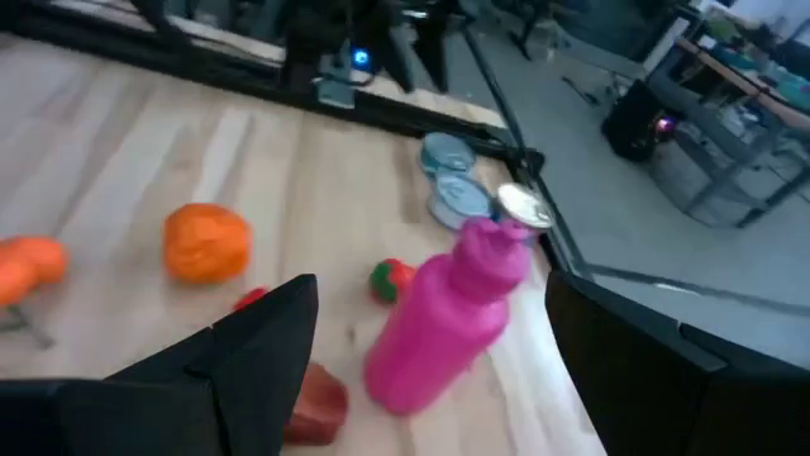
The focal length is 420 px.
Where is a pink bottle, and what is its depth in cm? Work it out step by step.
Pixel: (448, 318)
Edges: (409, 290), (492, 341)
Apparent size = √((492 − 409)² + (341 − 290)²) = 97 px
Real size ≈ 6.3 cm
Distance from the camera = focal length × real size ÷ apparent size = 420 × 6.3 ÷ 97 = 27.3 cm
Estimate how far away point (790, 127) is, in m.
2.604
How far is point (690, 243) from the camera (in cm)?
267.1
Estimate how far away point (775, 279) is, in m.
2.726
